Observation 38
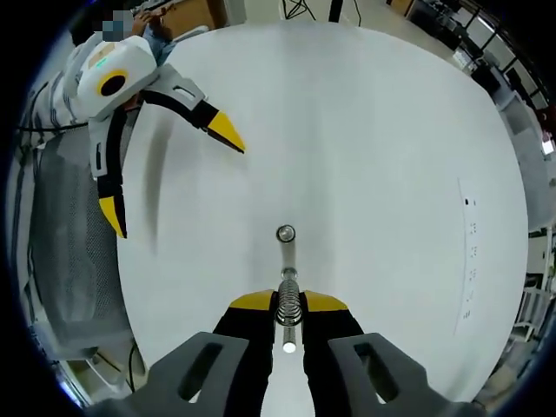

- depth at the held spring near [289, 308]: 0.099 metres
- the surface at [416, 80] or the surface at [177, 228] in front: the surface at [177, 228]
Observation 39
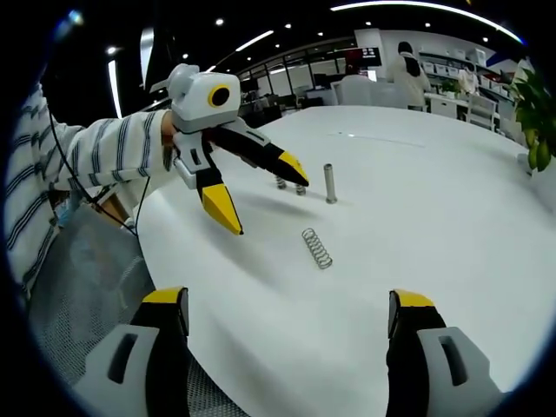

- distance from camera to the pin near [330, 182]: 0.244 metres
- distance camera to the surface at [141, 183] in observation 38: 0.206 metres
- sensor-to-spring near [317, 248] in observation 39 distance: 0.203 metres
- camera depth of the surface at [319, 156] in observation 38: 0.208 metres
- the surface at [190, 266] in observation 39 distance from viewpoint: 0.229 metres
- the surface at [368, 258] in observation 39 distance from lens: 0.178 metres
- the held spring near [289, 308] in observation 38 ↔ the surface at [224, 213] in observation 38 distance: 0.135 metres
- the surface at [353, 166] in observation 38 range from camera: 0.207 metres
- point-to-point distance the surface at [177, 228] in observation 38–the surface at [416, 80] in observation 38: 0.509 metres
